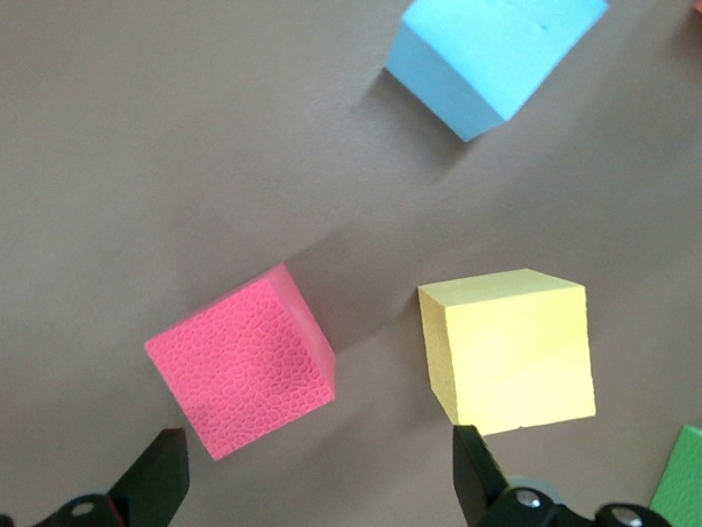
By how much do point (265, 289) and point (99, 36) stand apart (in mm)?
162

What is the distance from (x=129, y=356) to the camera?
9.69 inches

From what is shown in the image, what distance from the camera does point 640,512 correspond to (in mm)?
94

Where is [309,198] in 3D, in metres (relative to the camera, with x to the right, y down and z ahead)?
(-0.022, -0.035, 0.242)

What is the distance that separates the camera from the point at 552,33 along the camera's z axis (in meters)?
0.18

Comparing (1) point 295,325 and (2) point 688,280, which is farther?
(2) point 688,280

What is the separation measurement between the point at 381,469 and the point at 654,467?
0.545ft

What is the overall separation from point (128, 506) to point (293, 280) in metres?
0.15

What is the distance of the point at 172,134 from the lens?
235 millimetres

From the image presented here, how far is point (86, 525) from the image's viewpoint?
9.6 centimetres

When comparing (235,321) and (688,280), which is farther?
(688,280)

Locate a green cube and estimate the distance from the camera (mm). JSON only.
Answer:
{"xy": [690, 483], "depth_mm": 250}

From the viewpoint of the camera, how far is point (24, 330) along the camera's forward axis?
0.793 feet

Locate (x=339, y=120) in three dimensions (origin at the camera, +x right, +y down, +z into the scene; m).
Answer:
(-0.006, -0.075, 0.238)

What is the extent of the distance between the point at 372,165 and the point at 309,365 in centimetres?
11.2

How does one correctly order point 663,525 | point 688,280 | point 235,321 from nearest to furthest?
point 663,525 → point 235,321 → point 688,280

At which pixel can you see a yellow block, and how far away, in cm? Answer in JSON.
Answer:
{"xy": [509, 349], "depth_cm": 19.5}

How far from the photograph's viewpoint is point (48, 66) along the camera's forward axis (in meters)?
0.23

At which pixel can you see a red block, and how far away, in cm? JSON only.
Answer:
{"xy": [244, 362], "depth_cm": 18.9}

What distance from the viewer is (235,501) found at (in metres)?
0.26
